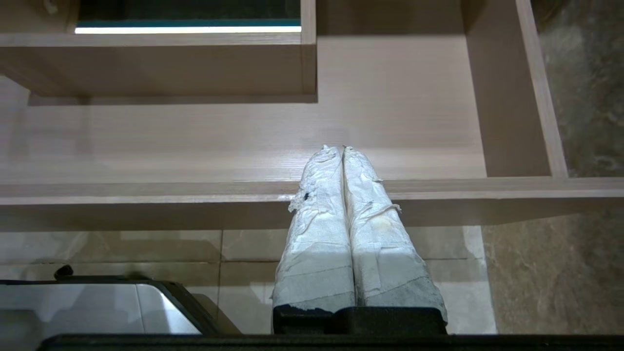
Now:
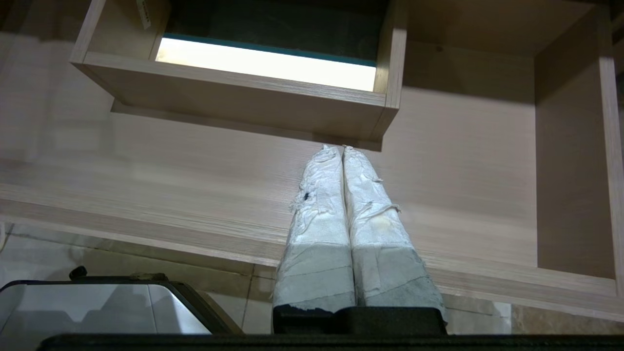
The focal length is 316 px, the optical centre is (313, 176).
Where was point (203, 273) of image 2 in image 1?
[169, 268]
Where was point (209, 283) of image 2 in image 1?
[177, 277]
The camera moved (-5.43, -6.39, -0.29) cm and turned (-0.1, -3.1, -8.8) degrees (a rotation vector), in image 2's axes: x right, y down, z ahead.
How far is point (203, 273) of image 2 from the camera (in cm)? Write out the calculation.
Same point in image 1: (169, 268)
Lens distortion: small
Without the rotation = (169, 268) rotated by (0.1, 3.1, 8.8) degrees = (177, 244)
Disparity in y = 244 - 273 = -29 px
Pixels from centre = 244 - 176 = 68 px
Depth = (focal length * move down - pixels from centre * move ahead) / disparity = (316 * (-6.39) - 68 * (-0.29)) / (-29) = (-2019.24 - (-19.72)) / (-29) = -1999.52 / (-29) = 68.9 cm
